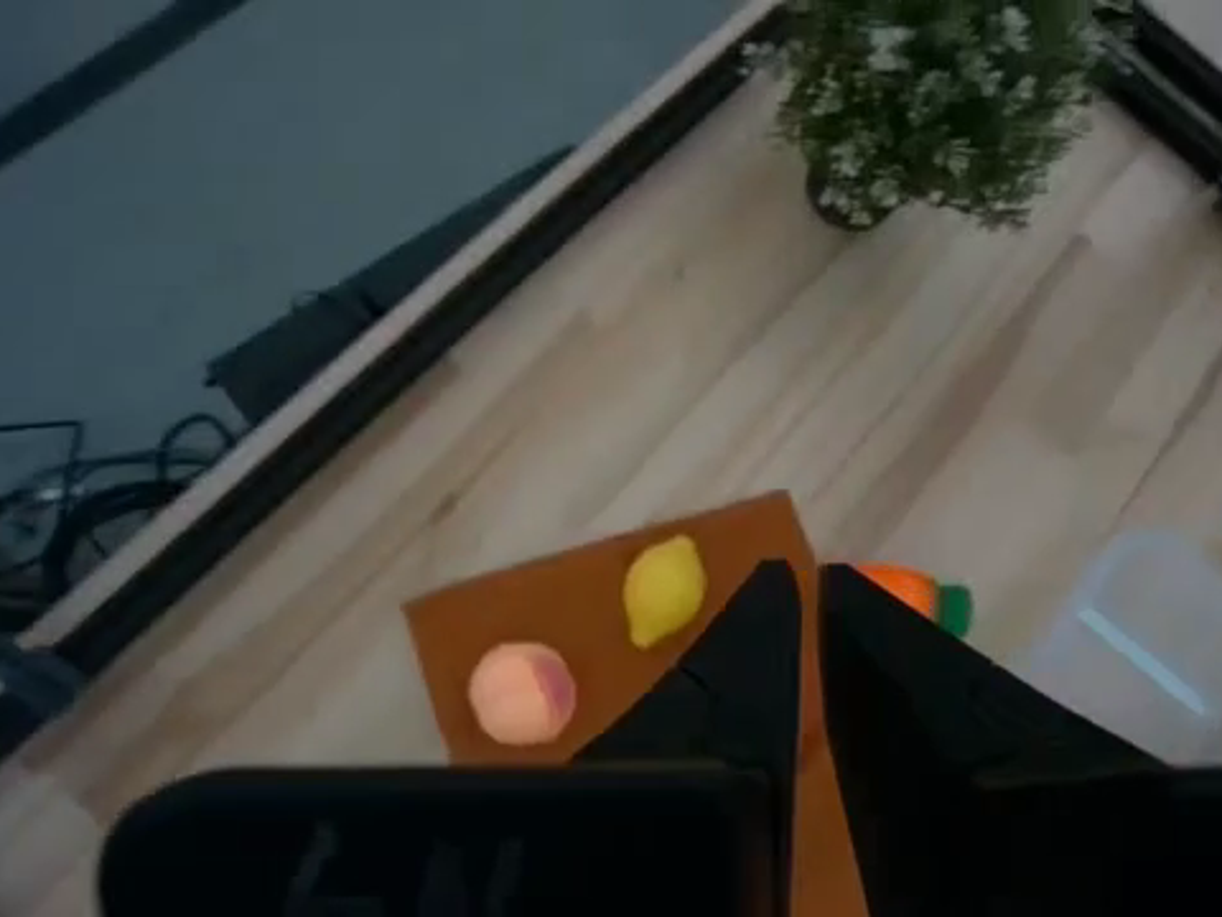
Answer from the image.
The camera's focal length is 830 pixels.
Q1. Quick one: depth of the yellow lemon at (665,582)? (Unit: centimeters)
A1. I'd estimate 44.4 cm.

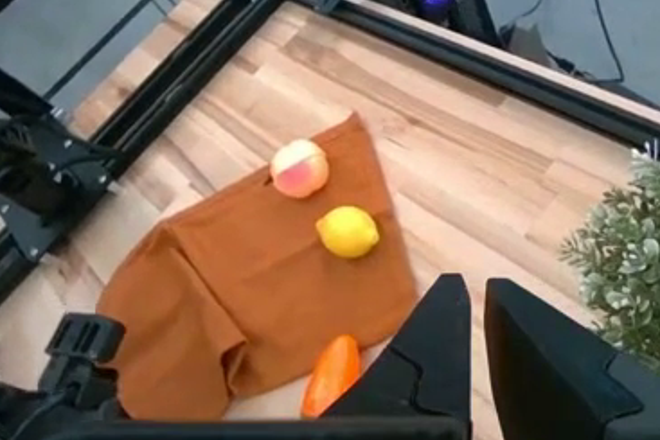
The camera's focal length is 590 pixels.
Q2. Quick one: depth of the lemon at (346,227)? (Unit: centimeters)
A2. I'd estimate 48.4 cm.

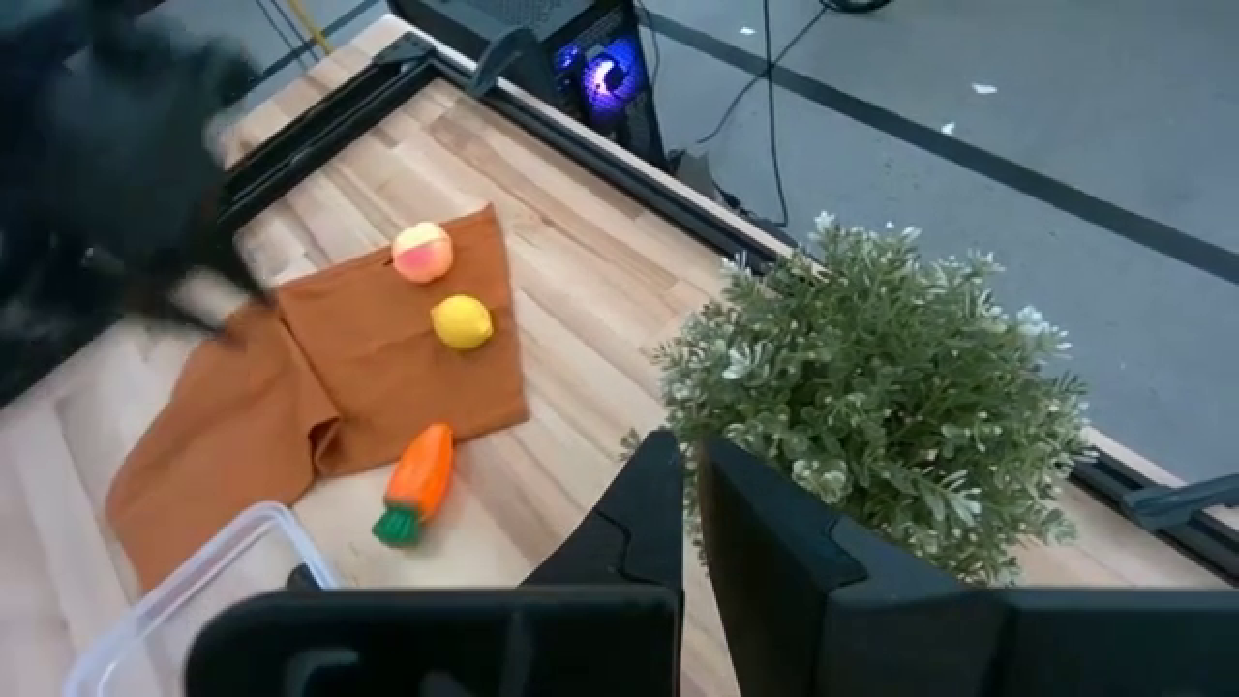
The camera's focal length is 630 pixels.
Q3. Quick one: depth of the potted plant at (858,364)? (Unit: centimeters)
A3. I'd estimate 24.1 cm.

